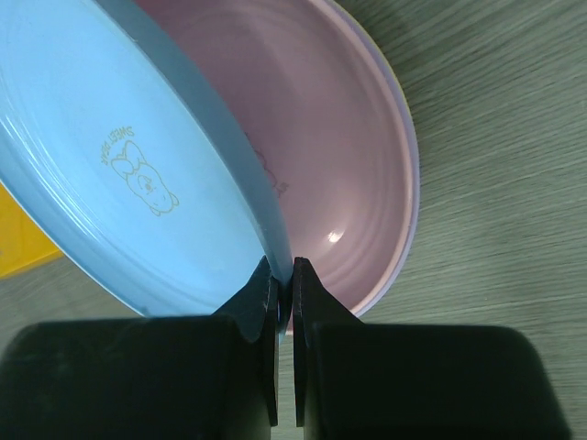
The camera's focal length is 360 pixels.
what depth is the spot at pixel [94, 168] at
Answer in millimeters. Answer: 173 millimeters
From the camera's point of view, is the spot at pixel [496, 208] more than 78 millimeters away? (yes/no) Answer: Yes
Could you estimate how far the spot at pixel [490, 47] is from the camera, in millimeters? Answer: 153 millimeters
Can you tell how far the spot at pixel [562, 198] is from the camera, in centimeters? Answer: 16.5 centimeters
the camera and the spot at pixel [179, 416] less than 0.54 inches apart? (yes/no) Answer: No
